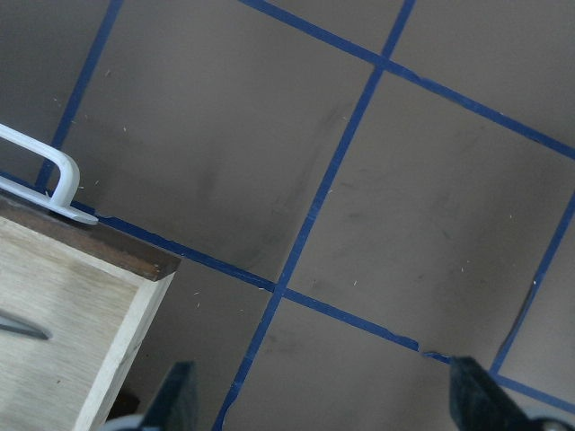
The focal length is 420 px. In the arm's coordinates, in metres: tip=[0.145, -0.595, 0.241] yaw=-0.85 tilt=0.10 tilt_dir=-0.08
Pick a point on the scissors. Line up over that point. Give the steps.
Scissors: at (11, 323)
Where the gripper would land: (285, 268)
Gap right in the image ≈ -0.189 m
Gap up in the image ≈ -0.012 m
Image right, in the arm's axes = (cos(yaw), sin(yaw)) = (cos(-0.85), sin(-0.85)) = (0.660, -0.751)
Image up, in the arm's axes = (-sin(yaw), cos(yaw)) = (0.751, 0.660)
Move = gap right · image right + gap up · image up = -0.189 · (0.660, -0.751) + (-0.012) · (0.751, 0.660) = (-0.134, 0.134) m
Target = tip + move = (0.145, -0.595) + (-0.134, 0.134) = (0.011, -0.461) m
Length of the move = √((-0.134)² + 0.134²) = 0.190 m
Lined up already (within 0.02 m)? 0.190 ≥ 0.02, so no
